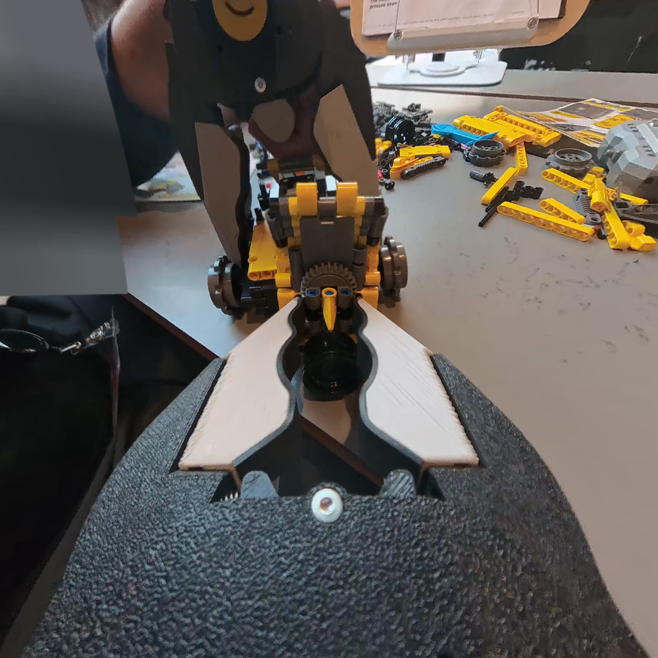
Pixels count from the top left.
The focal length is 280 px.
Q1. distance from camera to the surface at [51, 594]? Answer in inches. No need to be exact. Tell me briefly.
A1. Depth: 7 inches.

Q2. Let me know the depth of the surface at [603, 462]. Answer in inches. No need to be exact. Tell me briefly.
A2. It's about 5 inches away.

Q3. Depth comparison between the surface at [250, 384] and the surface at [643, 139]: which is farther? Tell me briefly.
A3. The surface at [643, 139], I'd say.

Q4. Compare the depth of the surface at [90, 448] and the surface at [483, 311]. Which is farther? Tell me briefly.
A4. The more distant is the surface at [90, 448].

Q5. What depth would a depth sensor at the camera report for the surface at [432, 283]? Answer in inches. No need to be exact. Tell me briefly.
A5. About 8 inches.

